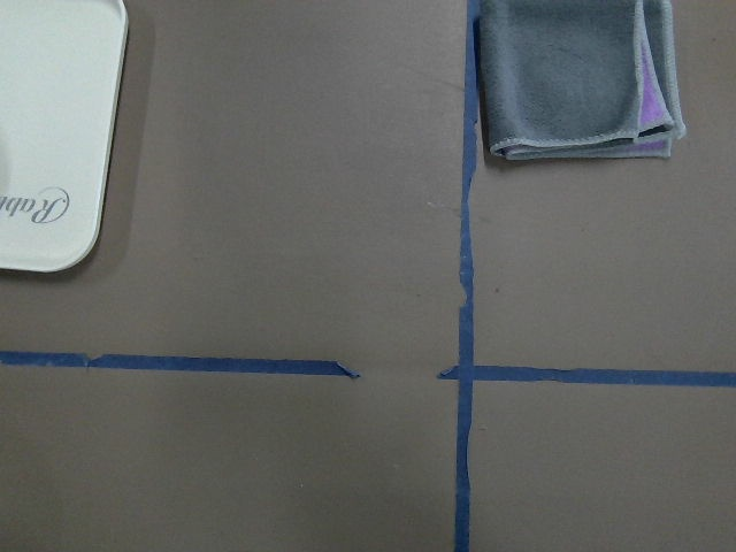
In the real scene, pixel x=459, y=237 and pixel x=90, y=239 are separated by 26.3 cm, point to point.
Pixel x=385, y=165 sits 38.5 cm from the camera.
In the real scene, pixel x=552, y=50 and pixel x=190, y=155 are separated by 27.1 cm, point to point.
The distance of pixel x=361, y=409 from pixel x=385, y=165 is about 17.5 cm.
